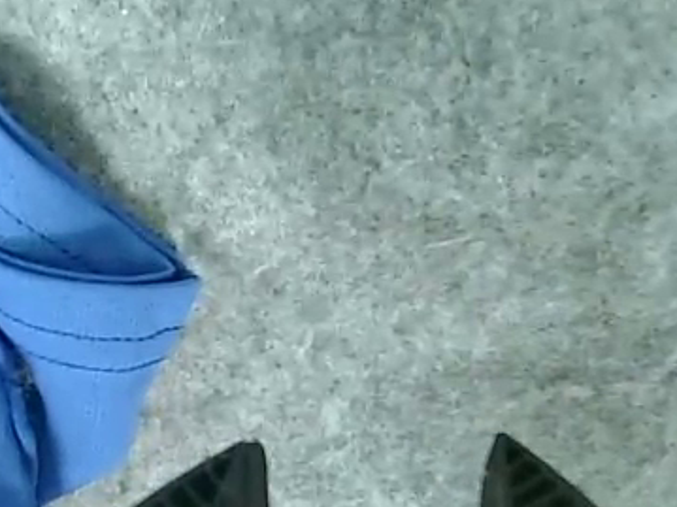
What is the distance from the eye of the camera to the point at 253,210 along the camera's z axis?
17.0 centimetres

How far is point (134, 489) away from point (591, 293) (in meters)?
0.111

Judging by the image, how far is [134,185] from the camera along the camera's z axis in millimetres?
166

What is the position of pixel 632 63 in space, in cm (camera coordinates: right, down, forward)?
(5.4, -3.5, 16.3)

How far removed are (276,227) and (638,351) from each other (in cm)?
8.3

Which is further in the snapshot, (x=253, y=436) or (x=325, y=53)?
(x=253, y=436)

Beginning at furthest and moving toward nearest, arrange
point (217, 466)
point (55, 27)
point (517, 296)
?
point (517, 296)
point (55, 27)
point (217, 466)

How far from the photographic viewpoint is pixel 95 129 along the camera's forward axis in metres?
0.162

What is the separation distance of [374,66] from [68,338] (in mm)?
76

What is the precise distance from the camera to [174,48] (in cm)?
15.8

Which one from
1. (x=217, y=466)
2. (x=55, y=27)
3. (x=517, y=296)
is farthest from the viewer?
(x=517, y=296)

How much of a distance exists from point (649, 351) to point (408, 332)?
5.3 cm

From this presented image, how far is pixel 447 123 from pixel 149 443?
95 mm

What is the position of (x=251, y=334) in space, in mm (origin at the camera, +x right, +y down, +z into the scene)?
(-18, 17, 180)

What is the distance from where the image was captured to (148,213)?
0.553 feet

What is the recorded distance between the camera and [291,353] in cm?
18.2

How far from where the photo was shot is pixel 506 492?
11.6 cm

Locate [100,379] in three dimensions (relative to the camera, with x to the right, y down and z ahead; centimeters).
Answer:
(-4.6, 2.4, 16.1)

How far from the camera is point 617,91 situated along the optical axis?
0.540 feet

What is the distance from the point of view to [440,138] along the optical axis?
6.54 inches

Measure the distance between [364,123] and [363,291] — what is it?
35mm

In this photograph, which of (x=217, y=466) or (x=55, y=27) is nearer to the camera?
(x=217, y=466)
